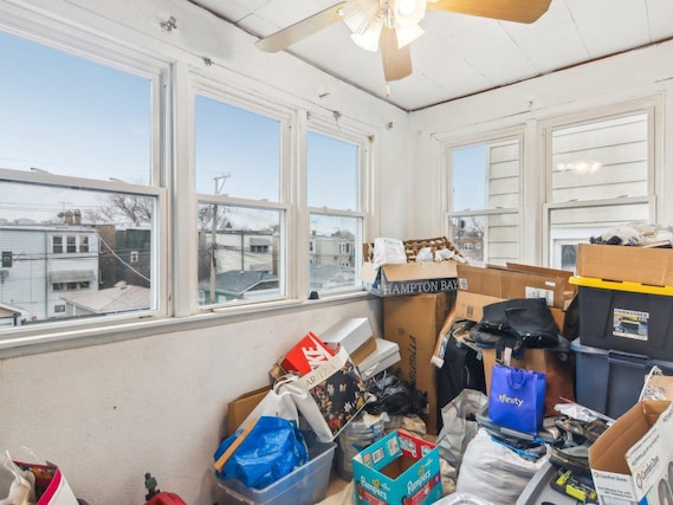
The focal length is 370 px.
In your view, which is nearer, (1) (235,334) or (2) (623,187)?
(1) (235,334)

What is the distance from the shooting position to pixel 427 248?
2.96 m

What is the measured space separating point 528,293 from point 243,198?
6.31ft

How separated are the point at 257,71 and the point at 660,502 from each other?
2667 mm

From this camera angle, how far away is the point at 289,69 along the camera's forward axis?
250 cm

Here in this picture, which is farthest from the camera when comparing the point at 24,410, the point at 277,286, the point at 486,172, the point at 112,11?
the point at 486,172

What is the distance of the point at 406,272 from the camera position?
2.78 m

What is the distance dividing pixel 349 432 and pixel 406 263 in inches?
49.7

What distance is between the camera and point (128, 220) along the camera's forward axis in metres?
1.85

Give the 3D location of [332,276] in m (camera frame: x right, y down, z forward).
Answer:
(-0.03, 0.19, 2.97)

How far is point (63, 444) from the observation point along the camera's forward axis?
5.05 feet

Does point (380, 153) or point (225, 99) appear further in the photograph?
point (380, 153)

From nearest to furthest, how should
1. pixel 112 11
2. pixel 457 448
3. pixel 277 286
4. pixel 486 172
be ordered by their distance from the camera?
pixel 112 11, pixel 457 448, pixel 277 286, pixel 486 172

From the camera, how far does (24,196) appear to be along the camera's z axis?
1569mm

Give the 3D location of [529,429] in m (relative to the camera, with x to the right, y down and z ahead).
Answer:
(0.97, 0.89, 1.84)

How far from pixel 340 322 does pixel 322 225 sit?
2.48ft

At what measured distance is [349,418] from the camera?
7.13 feet

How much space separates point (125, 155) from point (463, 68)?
2.35m

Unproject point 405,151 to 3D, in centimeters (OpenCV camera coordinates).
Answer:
(66, -97, 356)

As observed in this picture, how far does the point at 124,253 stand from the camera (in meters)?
1.85

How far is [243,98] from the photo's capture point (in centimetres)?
230

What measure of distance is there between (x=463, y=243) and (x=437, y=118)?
3.88 ft
